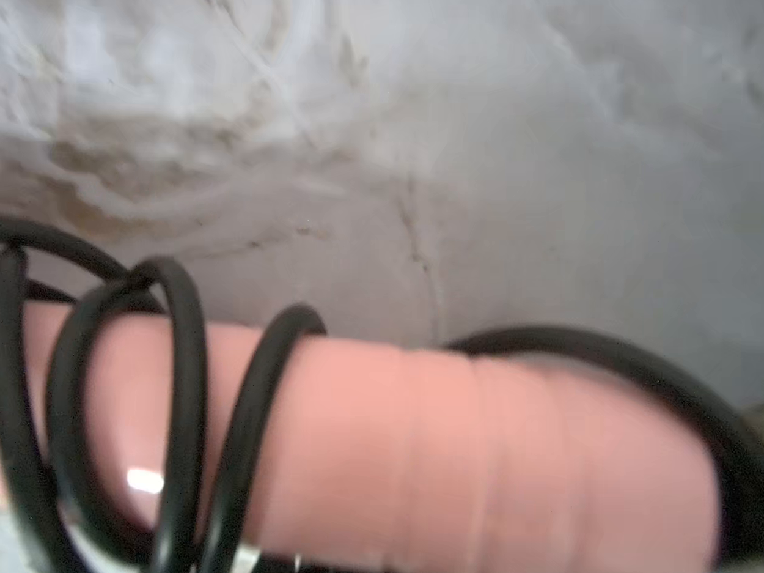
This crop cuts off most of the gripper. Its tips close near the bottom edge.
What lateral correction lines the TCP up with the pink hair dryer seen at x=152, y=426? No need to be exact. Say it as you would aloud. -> One inch left.
